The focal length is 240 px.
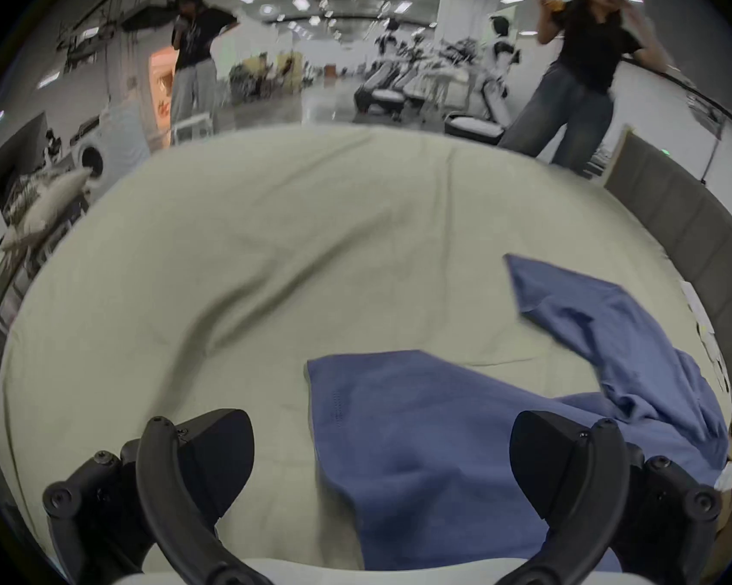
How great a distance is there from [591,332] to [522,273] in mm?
108

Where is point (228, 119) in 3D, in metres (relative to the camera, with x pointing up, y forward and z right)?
(3.191, 3.327, -2.604)

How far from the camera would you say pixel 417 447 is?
12.9 centimetres

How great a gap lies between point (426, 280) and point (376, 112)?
3706mm

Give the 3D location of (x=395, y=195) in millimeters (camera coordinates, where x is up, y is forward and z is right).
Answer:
(142, 337, 41)

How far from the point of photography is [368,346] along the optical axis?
0.178 meters

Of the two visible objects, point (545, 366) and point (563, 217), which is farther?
point (563, 217)

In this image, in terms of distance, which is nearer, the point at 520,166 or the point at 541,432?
the point at 541,432

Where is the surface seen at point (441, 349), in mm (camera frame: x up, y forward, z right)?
(-44, 180, 58)

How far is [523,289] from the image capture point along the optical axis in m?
0.223

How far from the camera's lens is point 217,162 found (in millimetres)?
443

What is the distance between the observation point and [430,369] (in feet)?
0.538

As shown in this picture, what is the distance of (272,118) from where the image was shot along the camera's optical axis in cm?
299.2

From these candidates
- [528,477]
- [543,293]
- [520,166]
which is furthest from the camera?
[520,166]

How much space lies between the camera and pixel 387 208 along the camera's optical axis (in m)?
0.310

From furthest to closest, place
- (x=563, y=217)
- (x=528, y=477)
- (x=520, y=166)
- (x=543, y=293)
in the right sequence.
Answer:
(x=520, y=166) > (x=563, y=217) > (x=543, y=293) > (x=528, y=477)

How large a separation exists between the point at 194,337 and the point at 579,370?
0.350 metres

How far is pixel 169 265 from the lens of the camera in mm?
228

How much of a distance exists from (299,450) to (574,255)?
429 millimetres

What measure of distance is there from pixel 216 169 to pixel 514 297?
56.6 cm

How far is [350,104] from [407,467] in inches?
194.87

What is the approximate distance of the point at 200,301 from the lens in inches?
7.76

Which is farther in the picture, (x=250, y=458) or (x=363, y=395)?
(x=363, y=395)
